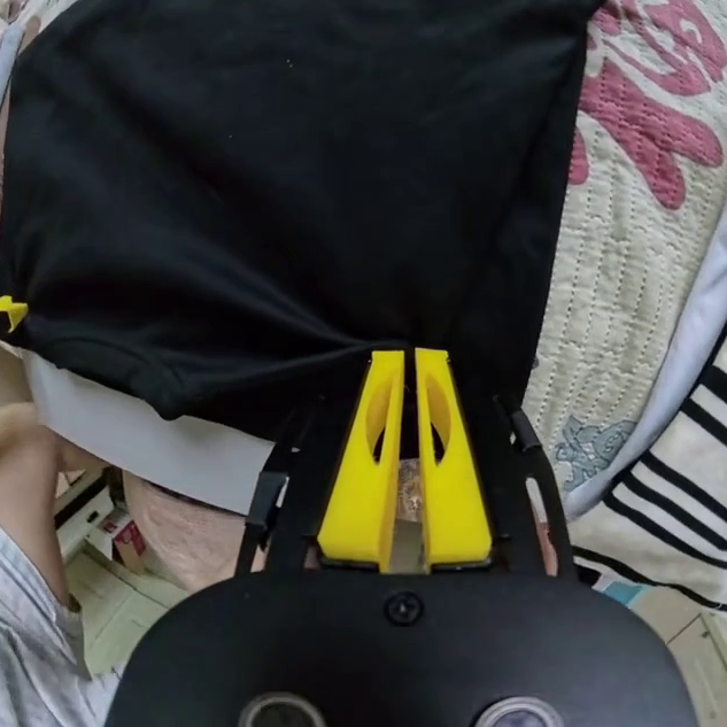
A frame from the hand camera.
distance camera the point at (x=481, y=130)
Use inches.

approx. 6.8 inches

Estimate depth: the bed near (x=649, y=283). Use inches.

approx. 7.1 inches

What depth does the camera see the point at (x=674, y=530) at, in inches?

approx. 6.5 inches

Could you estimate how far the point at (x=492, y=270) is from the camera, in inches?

approx. 8.2 inches

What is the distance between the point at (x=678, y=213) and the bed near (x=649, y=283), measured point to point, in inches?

approx. 2.6 inches

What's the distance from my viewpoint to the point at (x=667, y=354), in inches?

approx. 7.4 inches

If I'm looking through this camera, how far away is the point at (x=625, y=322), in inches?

approx. 7.7 inches

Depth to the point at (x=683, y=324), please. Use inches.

approx. 6.8 inches

